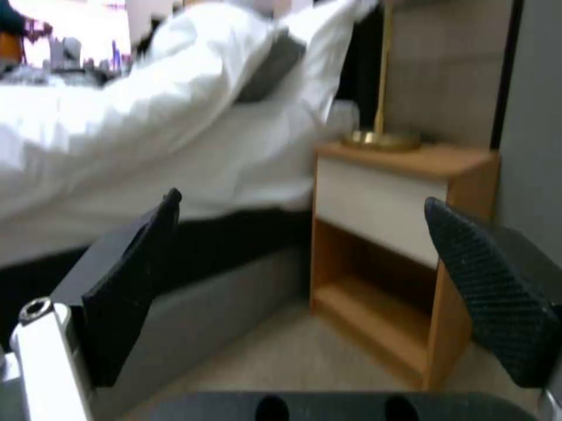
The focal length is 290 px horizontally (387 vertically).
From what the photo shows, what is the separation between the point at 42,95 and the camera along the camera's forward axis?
0.489 meters

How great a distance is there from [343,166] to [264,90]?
0.331m

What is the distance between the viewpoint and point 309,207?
905 millimetres

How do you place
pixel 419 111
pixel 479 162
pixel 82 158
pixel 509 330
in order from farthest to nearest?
pixel 419 111 → pixel 479 162 → pixel 82 158 → pixel 509 330

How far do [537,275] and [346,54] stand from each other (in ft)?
3.191

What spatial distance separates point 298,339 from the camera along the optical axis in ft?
2.605

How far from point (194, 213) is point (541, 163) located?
821 mm

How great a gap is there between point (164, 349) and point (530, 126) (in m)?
0.952

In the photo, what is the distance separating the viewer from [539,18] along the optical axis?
63.2cm

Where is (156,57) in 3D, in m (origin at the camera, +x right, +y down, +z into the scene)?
(-0.357, -0.334, 0.809)

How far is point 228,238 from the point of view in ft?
2.487

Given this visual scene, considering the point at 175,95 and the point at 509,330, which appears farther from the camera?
the point at 175,95

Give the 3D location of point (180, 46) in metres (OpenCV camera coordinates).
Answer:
(-0.269, -0.333, 0.753)

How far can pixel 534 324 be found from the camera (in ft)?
0.230

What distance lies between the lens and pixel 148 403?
65.4 cm

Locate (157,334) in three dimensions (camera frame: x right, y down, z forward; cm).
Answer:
(-28.3, 20.8, 65.0)

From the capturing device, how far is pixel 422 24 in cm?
82.5

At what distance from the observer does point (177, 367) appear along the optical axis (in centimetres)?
69.7

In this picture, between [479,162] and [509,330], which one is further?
[479,162]

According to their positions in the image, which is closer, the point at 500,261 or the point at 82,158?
the point at 500,261

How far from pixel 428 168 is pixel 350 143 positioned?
241 mm

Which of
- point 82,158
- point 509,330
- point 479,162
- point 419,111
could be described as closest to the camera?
point 509,330

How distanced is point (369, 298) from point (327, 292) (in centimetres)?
12.6
